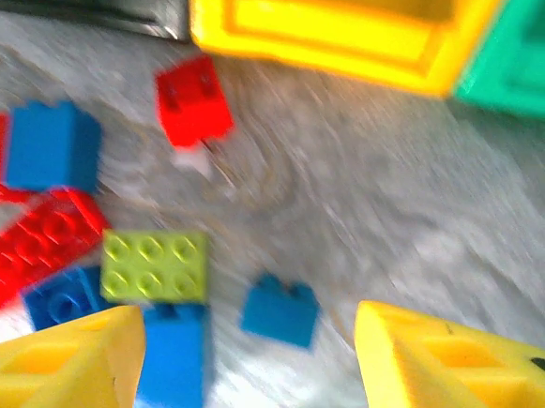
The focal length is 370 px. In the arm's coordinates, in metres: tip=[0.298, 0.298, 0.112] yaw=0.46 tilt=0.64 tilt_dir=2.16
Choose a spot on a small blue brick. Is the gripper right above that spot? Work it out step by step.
Small blue brick: pixel (279, 309)
Going straight down, the gripper lands at: (263, 295)
Offset right in the picture ≈ 0.007 m
Offset up in the picture ≈ -0.007 m
Picture right, in the arm's axes = (cos(yaw), sin(yaw)) = (cos(0.46), sin(0.46)) = (0.896, 0.444)
Picture up, in the arm's axes = (-sin(yaw), cos(yaw)) = (-0.444, 0.896)
Move = offset right · picture right + offset up · picture up = 0.007 · (0.896, 0.444) + (-0.007) · (-0.444, 0.896) = (0.009, -0.003) m
Target = tip + move = (0.298, 0.298) + (0.009, -0.003) = (0.307, 0.295) m
Distance to move = √(0.009² + (-0.003)²) = 0.009 m
Lined up (within 0.02 m)? 0.009 < 0.02, so yes
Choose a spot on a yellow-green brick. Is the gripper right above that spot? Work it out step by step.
Yellow-green brick: pixel (153, 264)
Going straight down, the gripper lands at: (263, 295)
Offset right in the picture ≈ -0.051 m
Offset up in the picture ≈ 0.013 m
Picture right, in the arm's axes = (cos(yaw), sin(yaw)) = (cos(0.46), sin(0.46)) = (0.896, 0.444)
Picture up, in the arm's axes = (-sin(yaw), cos(yaw)) = (-0.444, 0.896)
Move = offset right · picture right + offset up · picture up = -0.051 · (0.896, 0.444) + 0.013 · (-0.444, 0.896) = (-0.051, -0.011) m
Target = tip + move = (0.298, 0.298) + (-0.051, -0.011) = (0.247, 0.287) m
Distance to move = √((-0.051)² + (-0.011)²) = 0.052 m
Lined up (within 0.02 m)? 0.052 ≥ 0.02, so no
